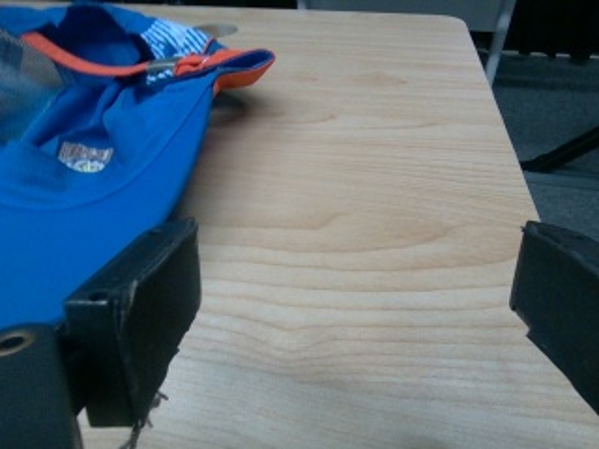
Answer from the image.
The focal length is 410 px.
- Depth to the cap located at column 23, row 188, please.
- 20.6 cm.
- Depth reading at pixel column 502, row 21?
- 142.5 cm.
- distance from camera to pixel column 2, row 189?
- 20.5 cm.
- For the log: distance between the cap located at column 23, row 188 and pixel column 321, row 348?
- 17.0 cm.
- Depth estimate for pixel column 81, row 330, please.
- 6.4 cm.
- farther from camera: pixel column 321, row 348 than pixel column 115, row 152? (yes/no)
- No.
- How far does the camera sit from pixel column 395, row 94?
- 29.0 cm.
- I need the actual distance from pixel column 160, row 73 to pixel column 81, row 330, not the on-screen one.
- 22.5 cm.
